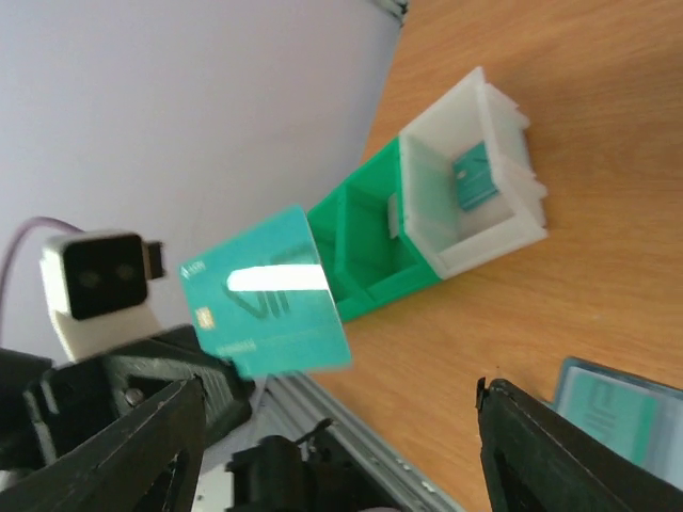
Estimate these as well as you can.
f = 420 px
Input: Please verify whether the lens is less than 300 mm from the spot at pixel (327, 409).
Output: No
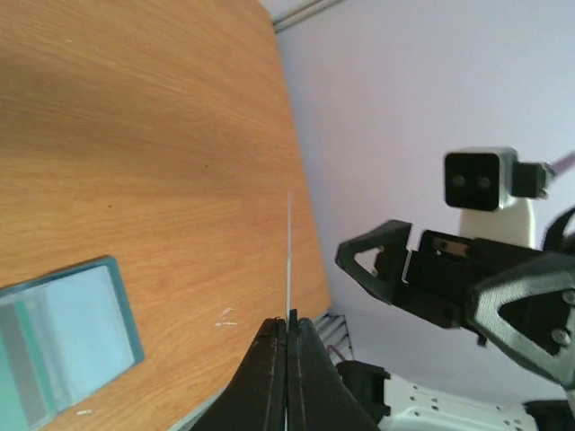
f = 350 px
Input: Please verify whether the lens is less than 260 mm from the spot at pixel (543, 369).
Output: Yes
